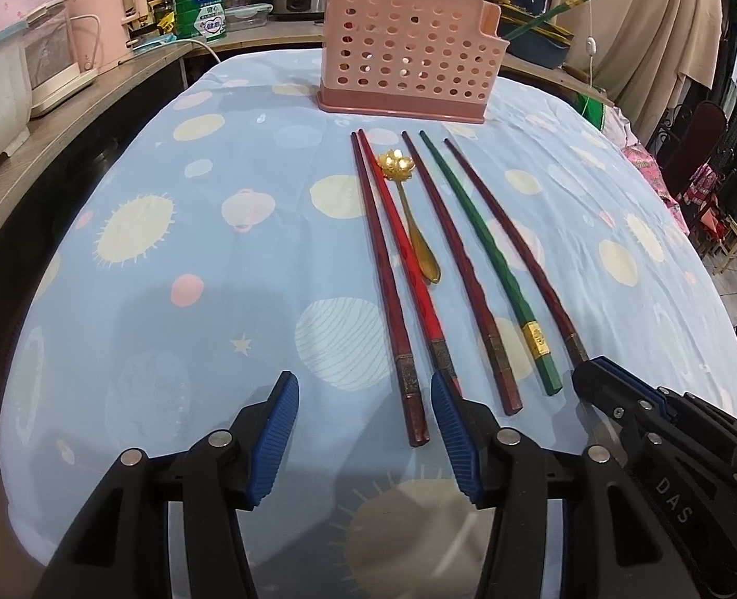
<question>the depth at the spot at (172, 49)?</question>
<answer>37.3cm</answer>
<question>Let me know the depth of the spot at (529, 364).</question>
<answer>14.5cm</answer>
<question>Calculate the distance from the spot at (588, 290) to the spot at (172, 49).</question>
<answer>71.7cm</answer>
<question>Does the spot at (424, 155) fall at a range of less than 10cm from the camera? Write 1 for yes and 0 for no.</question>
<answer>0</answer>
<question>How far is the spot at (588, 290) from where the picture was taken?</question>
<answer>17.8cm</answer>
